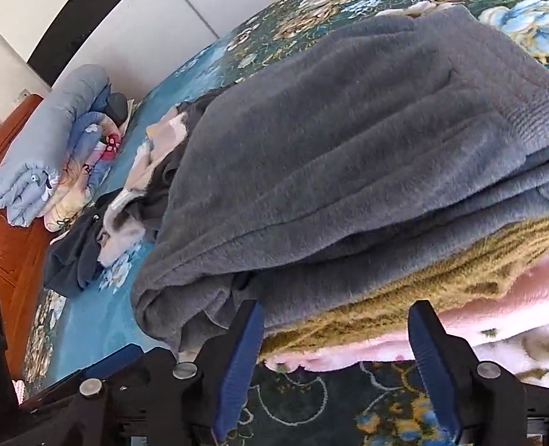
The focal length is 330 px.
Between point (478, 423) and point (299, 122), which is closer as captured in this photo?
point (478, 423)

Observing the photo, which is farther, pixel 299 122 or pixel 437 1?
pixel 437 1

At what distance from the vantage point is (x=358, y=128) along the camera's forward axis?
0.163m

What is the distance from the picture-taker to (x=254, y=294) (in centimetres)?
16.8

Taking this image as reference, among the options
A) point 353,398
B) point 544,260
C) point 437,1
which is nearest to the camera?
point 544,260

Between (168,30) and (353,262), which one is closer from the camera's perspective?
(353,262)

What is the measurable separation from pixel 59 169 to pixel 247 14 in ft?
4.016

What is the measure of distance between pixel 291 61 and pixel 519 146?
170 millimetres

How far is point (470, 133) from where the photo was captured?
0.106m

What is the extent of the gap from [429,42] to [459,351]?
17.5 cm

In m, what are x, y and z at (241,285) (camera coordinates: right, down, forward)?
(-0.018, 0.032, 0.171)

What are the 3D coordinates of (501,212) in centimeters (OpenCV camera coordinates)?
(9.4, -0.4, 11.5)

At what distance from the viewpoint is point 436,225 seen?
0.133 m

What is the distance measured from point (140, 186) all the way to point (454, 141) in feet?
1.858

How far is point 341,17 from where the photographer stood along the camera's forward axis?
0.677 metres

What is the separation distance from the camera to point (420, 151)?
4.80 inches

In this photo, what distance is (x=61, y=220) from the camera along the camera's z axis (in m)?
1.273

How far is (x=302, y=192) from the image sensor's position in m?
0.149

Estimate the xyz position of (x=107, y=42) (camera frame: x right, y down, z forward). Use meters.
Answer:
(-1.043, -1.043, 1.565)

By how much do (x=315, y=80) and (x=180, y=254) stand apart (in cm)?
12.3

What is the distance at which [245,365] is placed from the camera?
9.5 centimetres

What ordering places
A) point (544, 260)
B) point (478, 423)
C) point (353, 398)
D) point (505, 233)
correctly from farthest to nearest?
point (353, 398)
point (544, 260)
point (505, 233)
point (478, 423)

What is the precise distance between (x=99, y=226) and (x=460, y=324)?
76.8cm
